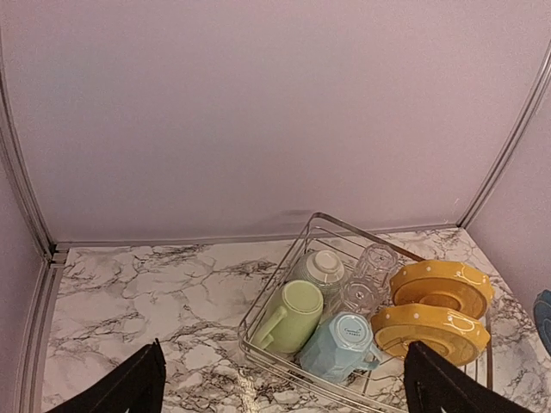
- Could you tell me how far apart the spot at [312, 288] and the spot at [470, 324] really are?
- 8.9 inches
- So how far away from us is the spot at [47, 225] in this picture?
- 18.8 inches
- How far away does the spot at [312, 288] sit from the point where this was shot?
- 15.5 inches
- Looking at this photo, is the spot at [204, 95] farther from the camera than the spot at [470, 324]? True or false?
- true
